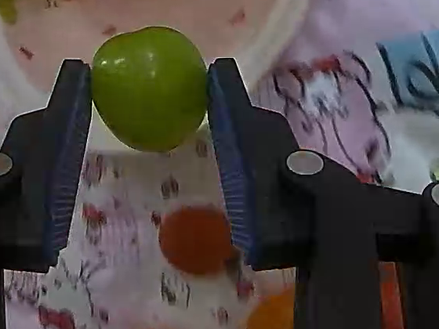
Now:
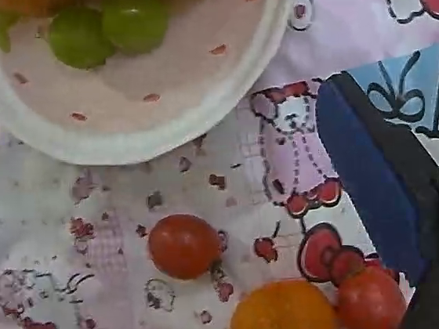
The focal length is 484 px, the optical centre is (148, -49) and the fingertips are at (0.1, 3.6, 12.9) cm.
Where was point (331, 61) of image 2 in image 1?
[367, 32]
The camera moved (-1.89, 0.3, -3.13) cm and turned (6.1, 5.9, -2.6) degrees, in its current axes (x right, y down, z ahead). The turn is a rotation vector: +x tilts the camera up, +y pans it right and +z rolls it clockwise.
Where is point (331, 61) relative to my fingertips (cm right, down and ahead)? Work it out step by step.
Match in image 1: (367, 32)
Lens distortion: noticeable, but triangulation still works here
Corrected for the turn = (367, 32) rotated by (-6.1, -5.9, 2.6) degrees = (309, 90)
Parallax in y = 90 - 61 = 29 px
Pixels from centre = 90 - (-49) = 139 px
Depth = (focal length · move down - pixels from centre · move ahead) / parallax = (484 · 0.3 - 139 · (-3.13)) / 29 = (145.2 - (-435.07)) / 29 = 580.27 / 29 = 20.0 cm
Right of the camera ≈ 8.2 cm
Down from the camera ≈ 4.9 cm
Offset = (right, down, depth) - fingertips = (8.2, 4.9, 20.0) - (0.1, 3.6, 12.9) = (8.1, 1.3, 7.1) cm
If I closed now, would that point be between the fingertips? no
